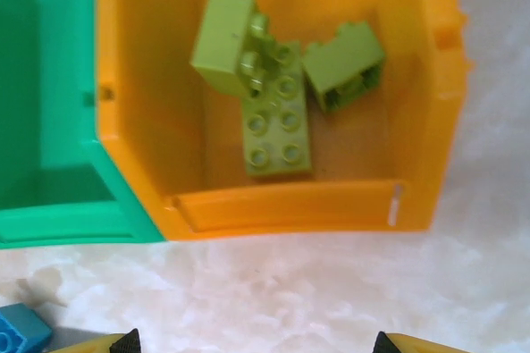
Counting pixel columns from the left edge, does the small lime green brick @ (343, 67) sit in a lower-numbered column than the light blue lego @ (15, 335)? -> no
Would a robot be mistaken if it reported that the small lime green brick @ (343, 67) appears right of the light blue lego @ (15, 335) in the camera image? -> no
